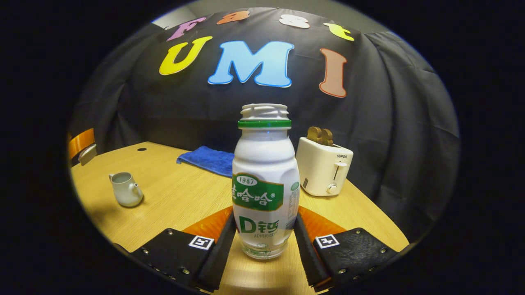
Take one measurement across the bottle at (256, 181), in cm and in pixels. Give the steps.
True span ≈ 5.0 cm
Edge pixels: (231, 181), (299, 181)
Span in the image = 299 − 231 = 68 px
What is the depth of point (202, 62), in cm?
43.7
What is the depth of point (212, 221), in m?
0.10
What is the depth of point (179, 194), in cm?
25.8
